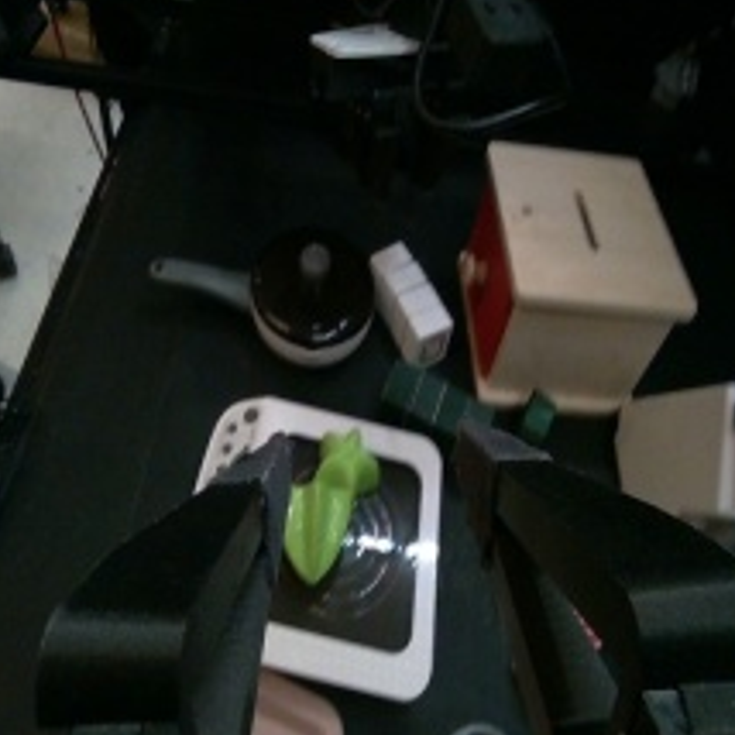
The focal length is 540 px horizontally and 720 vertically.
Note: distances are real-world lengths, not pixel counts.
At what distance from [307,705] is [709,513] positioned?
0.297m

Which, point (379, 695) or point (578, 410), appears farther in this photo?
point (578, 410)

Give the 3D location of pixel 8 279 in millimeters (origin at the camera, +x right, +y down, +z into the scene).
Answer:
(-896, -164, 1311)

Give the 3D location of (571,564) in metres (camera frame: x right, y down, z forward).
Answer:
(0.035, 0.026, 0.093)

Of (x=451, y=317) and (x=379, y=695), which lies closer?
(x=379, y=695)

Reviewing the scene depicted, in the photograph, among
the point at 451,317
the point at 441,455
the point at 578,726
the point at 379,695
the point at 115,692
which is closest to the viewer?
the point at 115,692

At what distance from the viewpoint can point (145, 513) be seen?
1.321 ft

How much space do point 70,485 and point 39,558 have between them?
46 mm

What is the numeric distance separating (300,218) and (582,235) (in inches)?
11.40

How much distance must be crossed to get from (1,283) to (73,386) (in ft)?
3.585

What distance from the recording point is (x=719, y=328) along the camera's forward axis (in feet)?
2.039

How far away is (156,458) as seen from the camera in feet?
1.399

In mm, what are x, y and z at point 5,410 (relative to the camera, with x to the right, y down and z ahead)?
(-288, 25, 415)

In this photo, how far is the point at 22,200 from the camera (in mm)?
1450

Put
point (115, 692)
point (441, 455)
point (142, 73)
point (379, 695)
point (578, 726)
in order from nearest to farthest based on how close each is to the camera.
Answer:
point (115, 692) < point (578, 726) < point (379, 695) < point (441, 455) < point (142, 73)

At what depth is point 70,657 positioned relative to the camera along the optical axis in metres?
0.071

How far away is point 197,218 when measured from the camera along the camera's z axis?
56.9 centimetres

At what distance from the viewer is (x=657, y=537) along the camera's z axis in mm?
88

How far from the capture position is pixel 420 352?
0.496m

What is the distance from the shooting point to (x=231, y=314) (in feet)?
1.678

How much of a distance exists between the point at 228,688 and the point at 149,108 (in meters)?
0.668

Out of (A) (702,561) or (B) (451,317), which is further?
(B) (451,317)

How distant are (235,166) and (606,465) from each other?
0.461 meters
